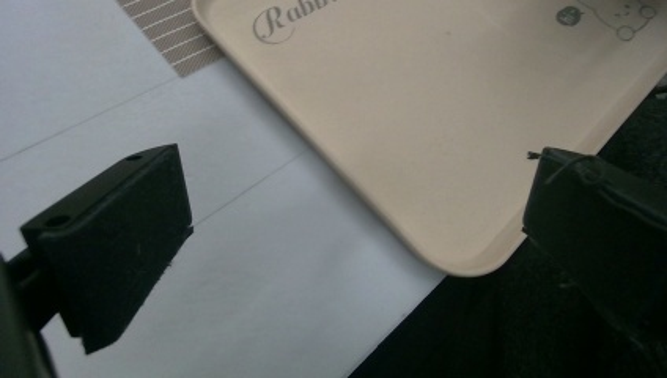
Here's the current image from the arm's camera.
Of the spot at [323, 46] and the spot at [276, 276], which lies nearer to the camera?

spot at [276, 276]

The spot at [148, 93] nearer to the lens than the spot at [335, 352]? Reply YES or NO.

NO.

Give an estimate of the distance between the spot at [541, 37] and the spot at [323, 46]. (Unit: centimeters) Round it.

18

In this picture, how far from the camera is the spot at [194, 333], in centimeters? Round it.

16

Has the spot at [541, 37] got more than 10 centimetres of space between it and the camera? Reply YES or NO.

YES.

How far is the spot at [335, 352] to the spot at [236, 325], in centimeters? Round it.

5

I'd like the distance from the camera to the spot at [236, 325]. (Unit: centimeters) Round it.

16

